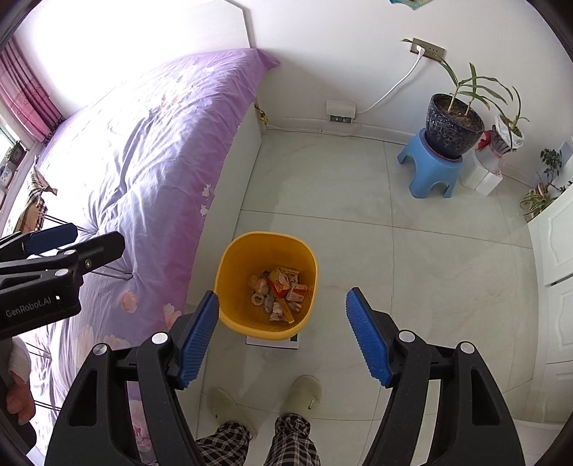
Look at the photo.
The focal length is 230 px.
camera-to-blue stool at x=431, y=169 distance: 770 mm
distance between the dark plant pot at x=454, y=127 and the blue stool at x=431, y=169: 235 mm
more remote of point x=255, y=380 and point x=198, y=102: point x=255, y=380
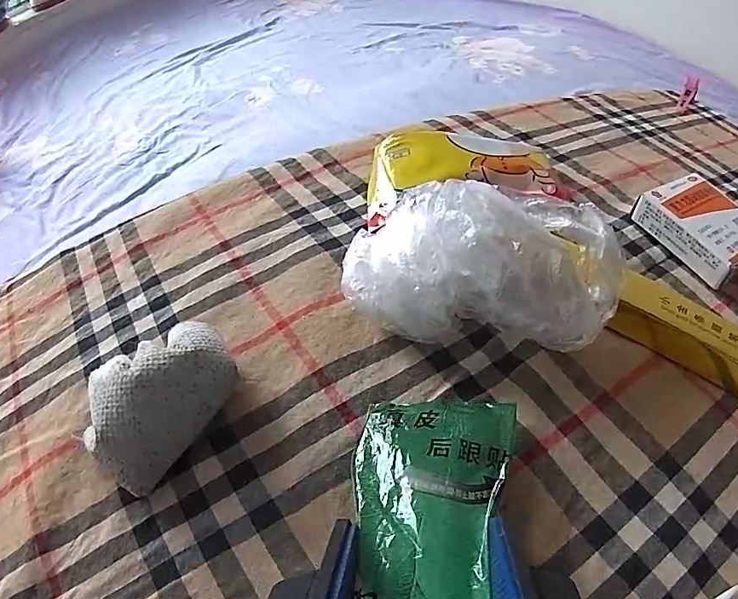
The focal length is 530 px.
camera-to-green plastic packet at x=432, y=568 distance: 102 mm
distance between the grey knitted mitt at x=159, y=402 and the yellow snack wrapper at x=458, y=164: 153 mm
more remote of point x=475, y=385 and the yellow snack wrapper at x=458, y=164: the yellow snack wrapper at x=458, y=164
